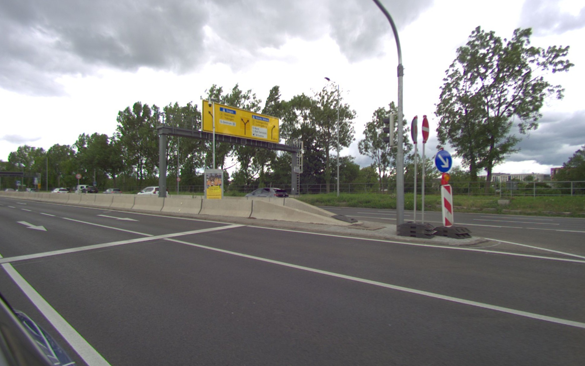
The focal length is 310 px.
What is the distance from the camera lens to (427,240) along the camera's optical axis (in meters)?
7.72

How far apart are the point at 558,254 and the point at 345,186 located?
36.2 meters

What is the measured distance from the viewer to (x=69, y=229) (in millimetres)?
13790

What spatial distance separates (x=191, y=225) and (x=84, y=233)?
13.4 ft

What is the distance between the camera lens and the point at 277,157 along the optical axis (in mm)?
45038

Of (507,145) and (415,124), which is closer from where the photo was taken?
(415,124)

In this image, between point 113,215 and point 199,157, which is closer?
point 113,215

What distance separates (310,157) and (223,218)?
2839 cm

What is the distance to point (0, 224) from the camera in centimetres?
1703

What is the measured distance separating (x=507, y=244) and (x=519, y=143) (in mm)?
24108

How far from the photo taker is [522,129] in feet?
97.5

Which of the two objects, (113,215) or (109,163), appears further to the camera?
(109,163)

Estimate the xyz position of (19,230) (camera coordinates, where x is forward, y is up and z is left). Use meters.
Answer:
(13.72, -2.06, 12.07)

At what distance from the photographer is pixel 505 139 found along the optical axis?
27.4 m

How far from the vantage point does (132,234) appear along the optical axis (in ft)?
37.3

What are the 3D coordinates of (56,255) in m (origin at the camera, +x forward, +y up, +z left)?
(7.97, -1.82, 6.07)

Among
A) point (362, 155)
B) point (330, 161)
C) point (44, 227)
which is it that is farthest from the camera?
point (330, 161)

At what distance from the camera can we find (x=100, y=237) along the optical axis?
10900 millimetres

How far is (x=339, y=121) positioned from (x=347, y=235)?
29458mm

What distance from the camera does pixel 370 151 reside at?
1405 inches

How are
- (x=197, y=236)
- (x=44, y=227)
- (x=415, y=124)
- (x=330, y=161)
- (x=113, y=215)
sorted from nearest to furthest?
(x=415, y=124) → (x=197, y=236) → (x=44, y=227) → (x=113, y=215) → (x=330, y=161)

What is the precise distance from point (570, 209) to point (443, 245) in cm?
1747

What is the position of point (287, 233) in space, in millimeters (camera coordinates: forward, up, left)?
(10252, -1613, 179)
